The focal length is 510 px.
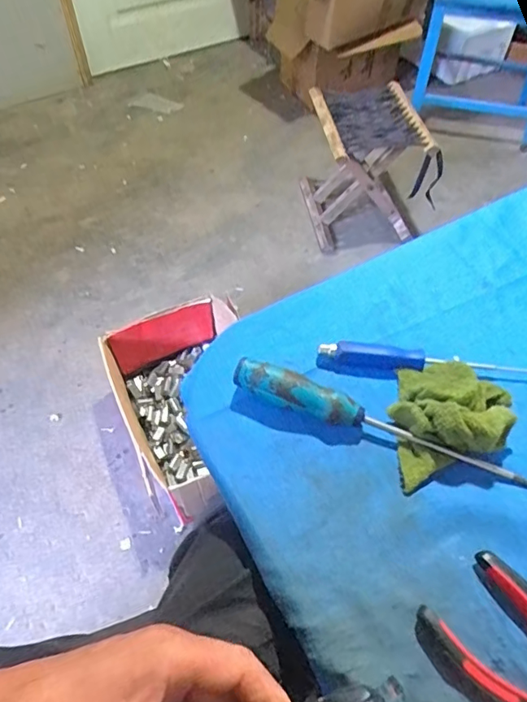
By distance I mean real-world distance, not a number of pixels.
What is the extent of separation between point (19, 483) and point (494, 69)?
2297 mm

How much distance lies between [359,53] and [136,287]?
45.34 inches

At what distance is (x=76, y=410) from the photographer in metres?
1.151

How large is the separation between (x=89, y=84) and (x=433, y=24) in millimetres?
1342

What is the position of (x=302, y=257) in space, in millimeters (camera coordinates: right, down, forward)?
(110, -268, 1456)

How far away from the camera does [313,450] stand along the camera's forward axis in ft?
1.331

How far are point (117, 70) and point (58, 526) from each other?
1.861m

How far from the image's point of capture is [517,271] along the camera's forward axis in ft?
1.717

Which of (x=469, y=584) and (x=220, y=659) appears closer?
(x=220, y=659)

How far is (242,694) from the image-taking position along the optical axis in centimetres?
26.2

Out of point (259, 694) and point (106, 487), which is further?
point (106, 487)

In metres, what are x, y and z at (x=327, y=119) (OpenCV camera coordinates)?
(0.164, -0.598, 1.315)

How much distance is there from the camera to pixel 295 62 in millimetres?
1832

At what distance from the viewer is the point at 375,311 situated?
49.1cm

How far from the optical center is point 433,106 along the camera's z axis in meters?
1.789

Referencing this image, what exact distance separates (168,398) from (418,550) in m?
0.823

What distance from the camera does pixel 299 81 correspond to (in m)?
1.983

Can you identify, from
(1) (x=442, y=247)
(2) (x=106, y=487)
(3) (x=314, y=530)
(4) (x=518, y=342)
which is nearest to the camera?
(3) (x=314, y=530)

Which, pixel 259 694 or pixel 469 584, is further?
pixel 469 584

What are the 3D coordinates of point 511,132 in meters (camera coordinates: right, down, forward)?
(0.914, -0.806, 1.886)

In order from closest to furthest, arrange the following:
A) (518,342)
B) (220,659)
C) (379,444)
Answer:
(220,659), (379,444), (518,342)

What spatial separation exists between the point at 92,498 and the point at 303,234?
891 millimetres

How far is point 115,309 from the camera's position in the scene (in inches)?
52.20
